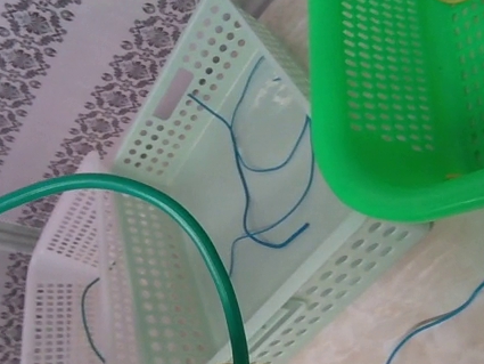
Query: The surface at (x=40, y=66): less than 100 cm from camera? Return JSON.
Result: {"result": true}
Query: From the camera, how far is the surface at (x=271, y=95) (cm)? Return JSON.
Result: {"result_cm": 46.8}
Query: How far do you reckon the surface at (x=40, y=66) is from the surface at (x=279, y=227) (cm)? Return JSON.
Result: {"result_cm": 40.3}
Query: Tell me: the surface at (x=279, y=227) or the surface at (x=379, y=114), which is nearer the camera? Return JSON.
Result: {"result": "surface at (x=379, y=114)"}
